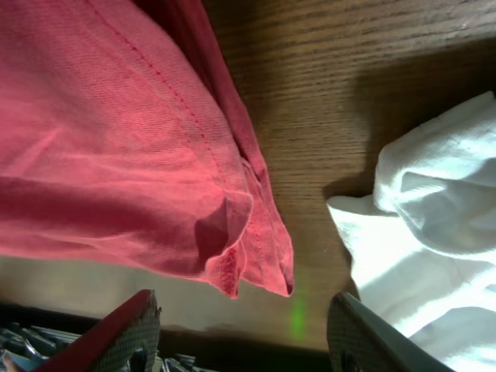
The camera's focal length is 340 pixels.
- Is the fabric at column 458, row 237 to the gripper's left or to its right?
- Right
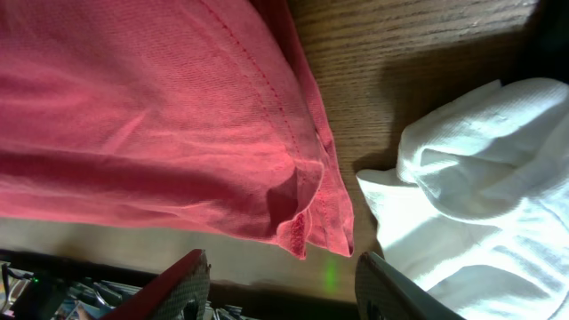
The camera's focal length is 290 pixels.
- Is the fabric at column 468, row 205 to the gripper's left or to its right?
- Right
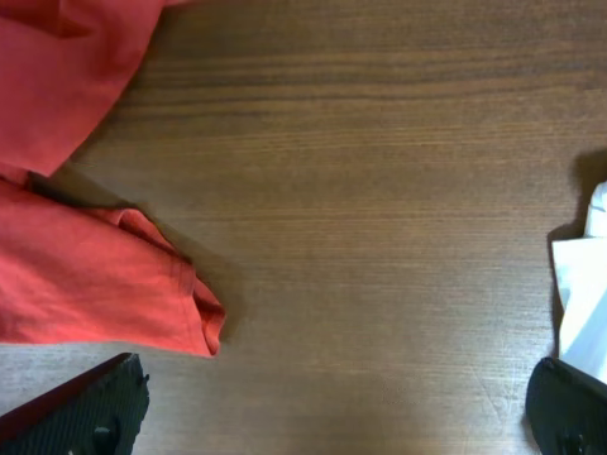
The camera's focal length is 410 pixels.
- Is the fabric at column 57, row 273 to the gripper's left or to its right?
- Left
